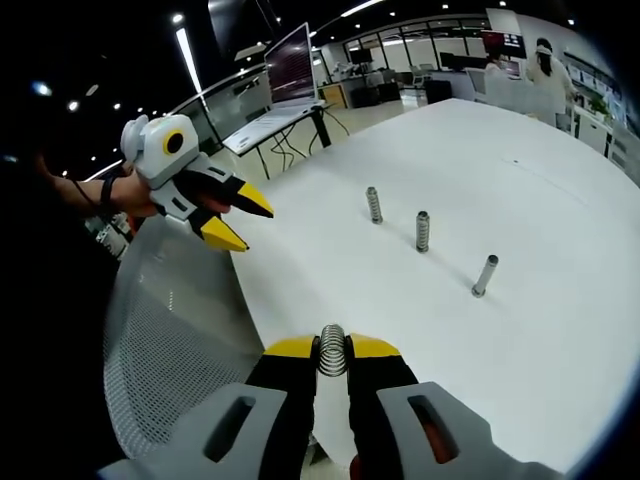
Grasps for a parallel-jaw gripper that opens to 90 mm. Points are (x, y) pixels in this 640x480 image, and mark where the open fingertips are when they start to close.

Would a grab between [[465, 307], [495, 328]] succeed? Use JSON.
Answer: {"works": false, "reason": "misses"}

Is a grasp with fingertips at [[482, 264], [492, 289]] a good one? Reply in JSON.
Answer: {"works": true}

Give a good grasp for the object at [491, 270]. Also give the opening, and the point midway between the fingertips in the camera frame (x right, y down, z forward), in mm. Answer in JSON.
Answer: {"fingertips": [[477, 269], [493, 285]], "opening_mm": 25, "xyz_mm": [158, 33, 169]}

